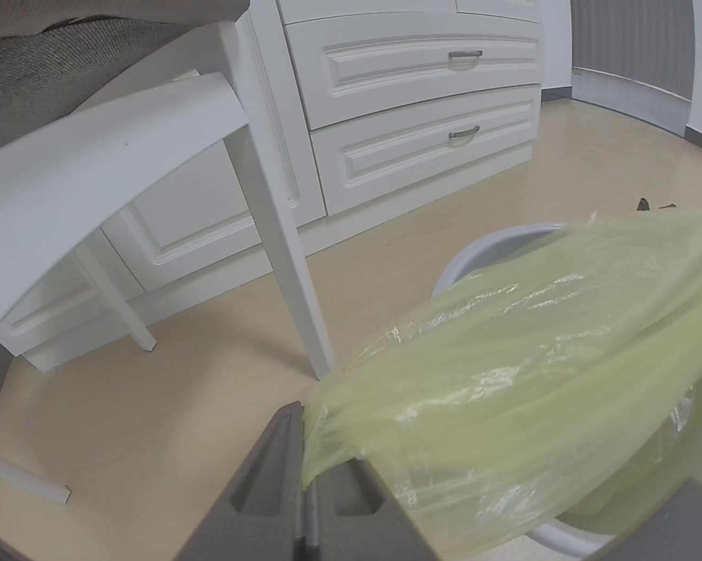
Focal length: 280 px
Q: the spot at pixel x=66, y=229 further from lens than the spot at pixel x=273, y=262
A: No.
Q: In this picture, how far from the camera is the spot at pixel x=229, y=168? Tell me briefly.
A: Roughly 413 millimetres.
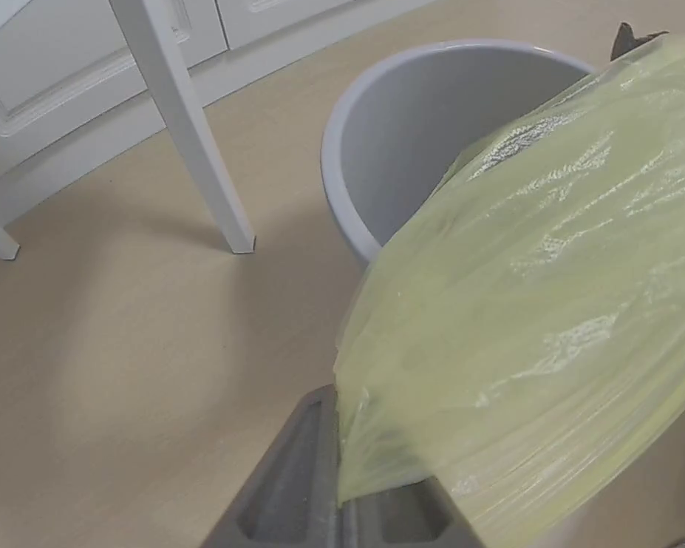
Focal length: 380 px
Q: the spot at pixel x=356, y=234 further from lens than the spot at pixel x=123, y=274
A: No.
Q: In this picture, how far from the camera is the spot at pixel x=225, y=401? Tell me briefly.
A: Roughly 368 millimetres.
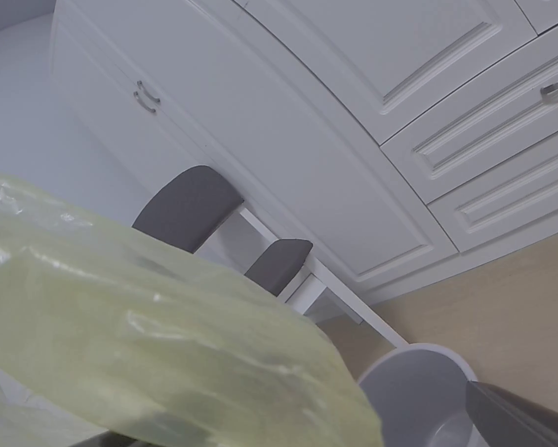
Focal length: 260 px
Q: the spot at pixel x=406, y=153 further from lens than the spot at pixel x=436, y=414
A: Yes.
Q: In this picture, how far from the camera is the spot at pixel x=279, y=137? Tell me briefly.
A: Roughly 654 millimetres.
